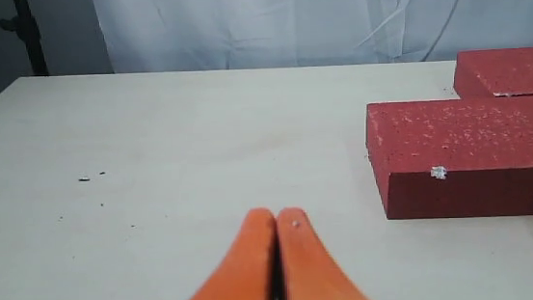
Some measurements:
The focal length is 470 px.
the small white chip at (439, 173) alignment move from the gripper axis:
13.4 cm right, 10.4 cm down
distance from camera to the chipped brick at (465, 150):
40.2 cm
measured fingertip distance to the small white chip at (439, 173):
29.6 cm
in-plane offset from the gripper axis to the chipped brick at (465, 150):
16.2 cm right, 9.4 cm down
